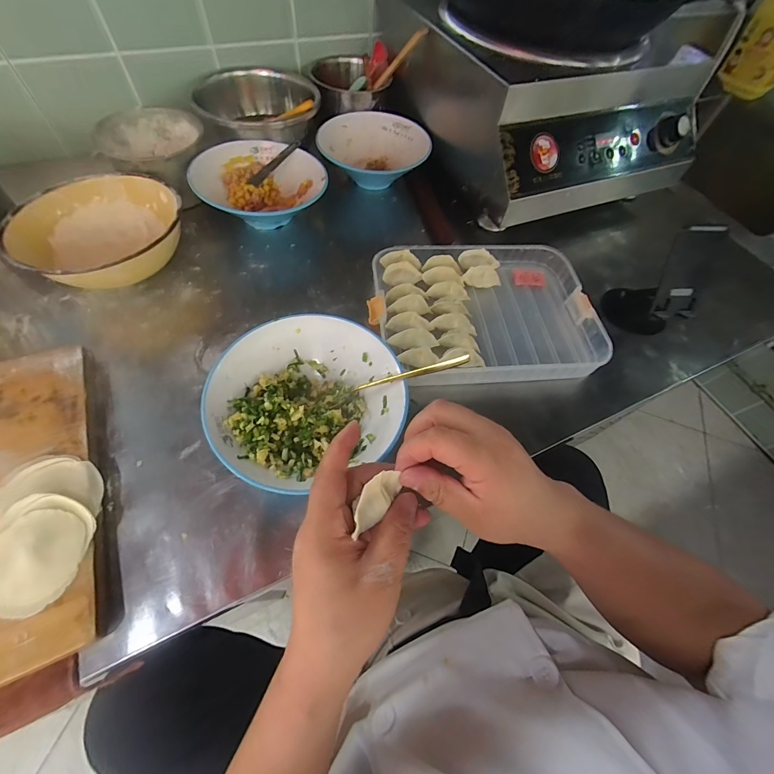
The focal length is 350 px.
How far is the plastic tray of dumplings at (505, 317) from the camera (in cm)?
49.8
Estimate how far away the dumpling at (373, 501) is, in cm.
24.1
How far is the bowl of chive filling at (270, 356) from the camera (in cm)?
36.9
